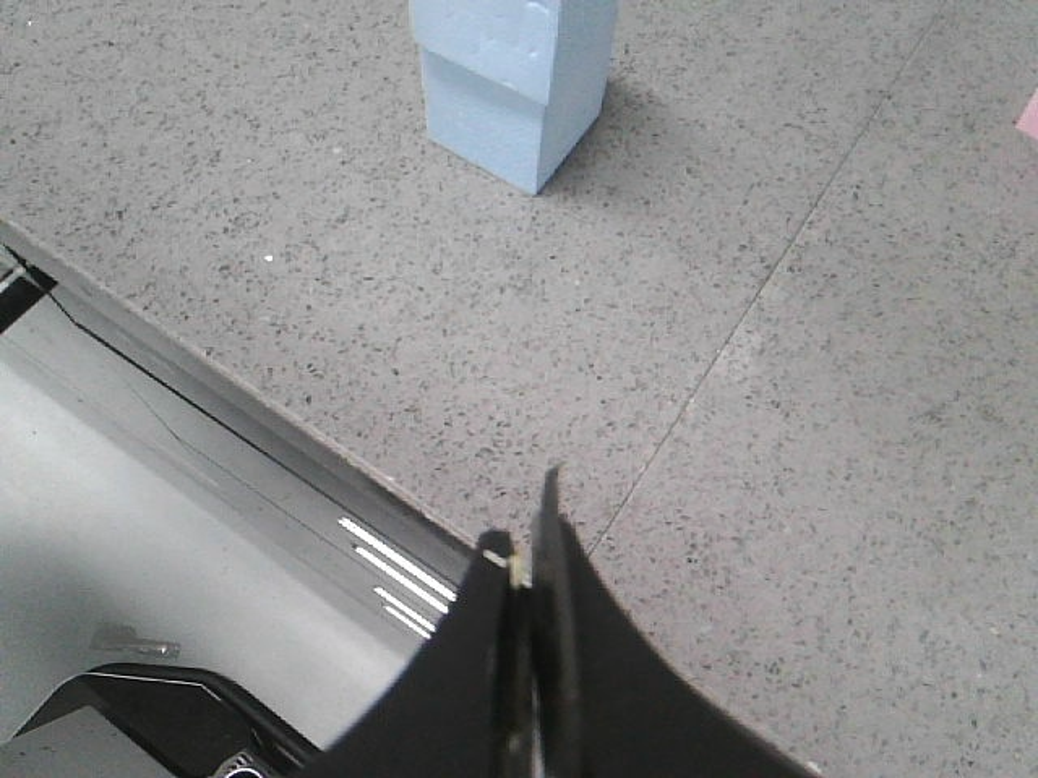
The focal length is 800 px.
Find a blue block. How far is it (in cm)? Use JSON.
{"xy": [513, 68], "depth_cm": 29.9}
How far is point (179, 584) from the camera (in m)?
1.094
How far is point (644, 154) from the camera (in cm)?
37.3
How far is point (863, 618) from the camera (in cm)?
28.5
